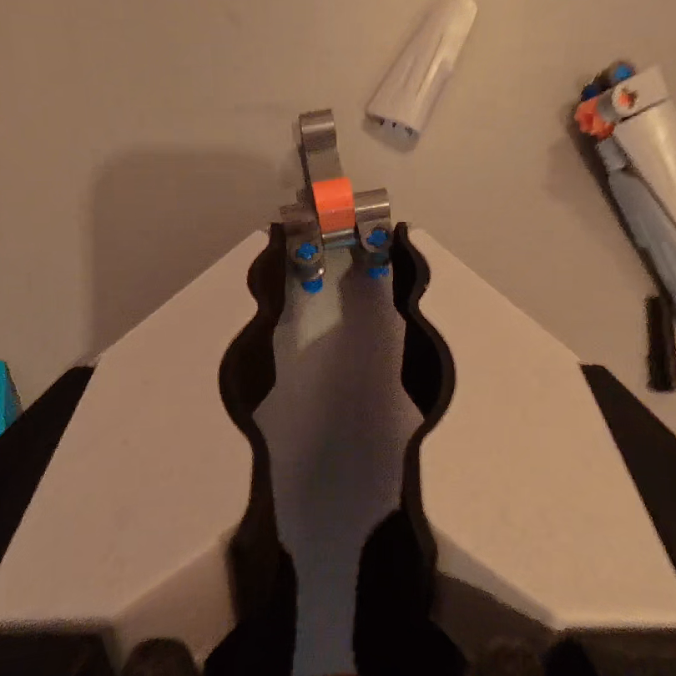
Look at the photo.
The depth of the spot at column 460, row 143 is 17.1 cm.
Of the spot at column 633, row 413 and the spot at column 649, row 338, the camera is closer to the spot at column 633, row 413.
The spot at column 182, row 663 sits 6.1 cm from the camera.
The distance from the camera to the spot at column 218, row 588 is 7.1 cm.
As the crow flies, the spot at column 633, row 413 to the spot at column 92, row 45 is 15.1 cm.
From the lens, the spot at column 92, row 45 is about 16.5 cm away.
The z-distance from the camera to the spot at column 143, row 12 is 16.6 cm.
